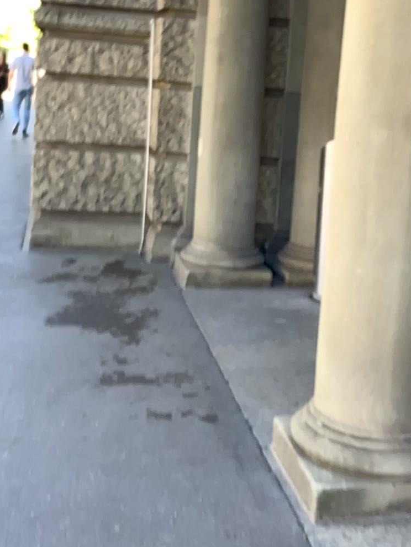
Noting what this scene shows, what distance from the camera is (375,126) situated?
9.12 ft

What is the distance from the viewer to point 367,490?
9.75ft

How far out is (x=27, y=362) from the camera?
4.28 m

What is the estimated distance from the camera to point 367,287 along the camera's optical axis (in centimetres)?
289

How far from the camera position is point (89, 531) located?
283 centimetres

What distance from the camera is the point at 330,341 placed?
3053 millimetres

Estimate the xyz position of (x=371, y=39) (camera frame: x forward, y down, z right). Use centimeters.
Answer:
(274, -74, 52)

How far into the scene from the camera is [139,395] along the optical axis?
3.93 m

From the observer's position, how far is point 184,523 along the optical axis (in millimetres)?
2889

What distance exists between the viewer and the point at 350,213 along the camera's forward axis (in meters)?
2.89
